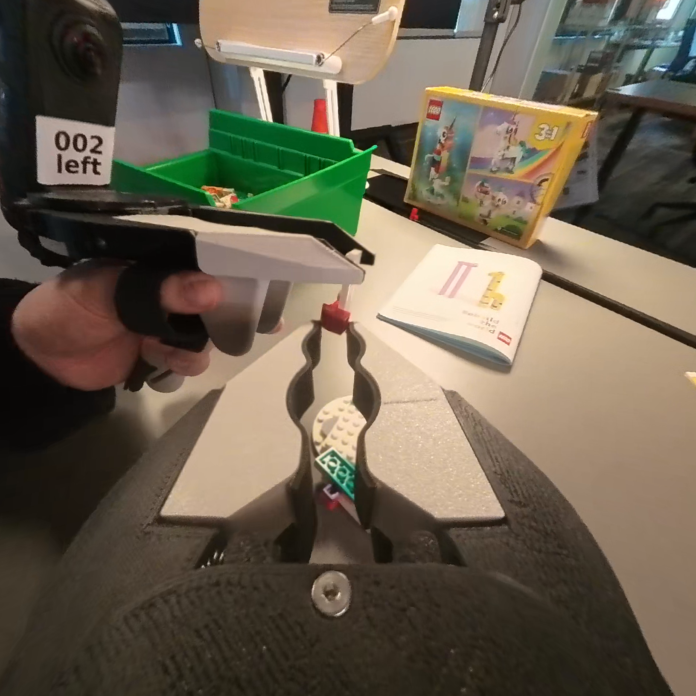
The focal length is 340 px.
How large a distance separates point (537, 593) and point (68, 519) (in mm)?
238

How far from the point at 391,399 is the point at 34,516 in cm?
22.8

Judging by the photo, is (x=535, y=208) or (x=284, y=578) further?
(x=535, y=208)

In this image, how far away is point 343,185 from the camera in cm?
37.1

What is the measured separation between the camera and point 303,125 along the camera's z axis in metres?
2.898

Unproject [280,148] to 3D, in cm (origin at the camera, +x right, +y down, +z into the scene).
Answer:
(-9.1, -26.2, 45.3)

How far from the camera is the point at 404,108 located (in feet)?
12.434

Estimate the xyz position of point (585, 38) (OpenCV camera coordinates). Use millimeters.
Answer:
(2860, -3758, 4382)

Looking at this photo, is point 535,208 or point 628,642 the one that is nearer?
point 628,642

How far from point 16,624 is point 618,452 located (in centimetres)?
35.8

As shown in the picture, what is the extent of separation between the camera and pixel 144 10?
105.8cm

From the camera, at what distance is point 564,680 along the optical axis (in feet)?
0.139

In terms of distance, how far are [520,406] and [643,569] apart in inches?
4.40

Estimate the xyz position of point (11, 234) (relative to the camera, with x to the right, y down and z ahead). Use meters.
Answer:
(-0.412, -0.138, 0.406)

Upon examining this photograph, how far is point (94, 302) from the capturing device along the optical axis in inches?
5.84

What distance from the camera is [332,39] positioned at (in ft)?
1.353

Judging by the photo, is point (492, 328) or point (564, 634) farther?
point (492, 328)

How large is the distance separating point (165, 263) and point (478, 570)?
0.140 metres

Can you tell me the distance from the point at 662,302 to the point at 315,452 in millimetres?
405

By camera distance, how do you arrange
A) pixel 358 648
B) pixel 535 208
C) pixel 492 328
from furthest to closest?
pixel 535 208
pixel 492 328
pixel 358 648

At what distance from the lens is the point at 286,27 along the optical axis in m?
0.439

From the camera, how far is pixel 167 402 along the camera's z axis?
0.250m

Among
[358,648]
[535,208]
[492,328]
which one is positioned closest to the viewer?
[358,648]
